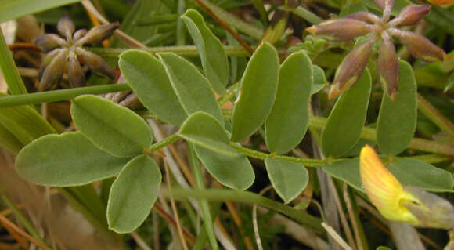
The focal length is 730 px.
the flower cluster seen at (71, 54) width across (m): 0.009
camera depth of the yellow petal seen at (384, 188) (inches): 2.9
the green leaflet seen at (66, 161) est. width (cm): 0.6
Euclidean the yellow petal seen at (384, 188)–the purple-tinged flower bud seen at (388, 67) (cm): 1.5
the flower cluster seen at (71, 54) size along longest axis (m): 0.012
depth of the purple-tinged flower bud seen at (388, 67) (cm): 8.1
